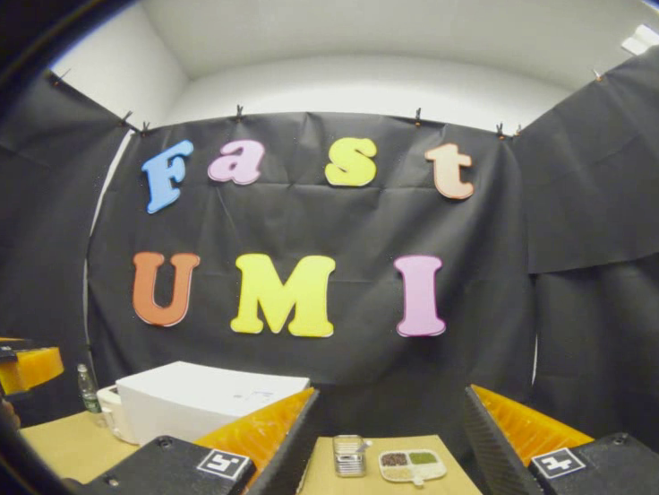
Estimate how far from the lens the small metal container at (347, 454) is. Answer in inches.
Roughly 19.8in.
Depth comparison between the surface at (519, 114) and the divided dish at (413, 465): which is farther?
The surface at (519, 114).
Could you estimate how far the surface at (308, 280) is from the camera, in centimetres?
Roughly 96.1cm.
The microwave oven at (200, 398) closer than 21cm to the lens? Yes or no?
No.
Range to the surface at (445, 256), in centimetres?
Roughly 93.2cm.
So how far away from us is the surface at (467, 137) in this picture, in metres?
Roughly 1.110m.
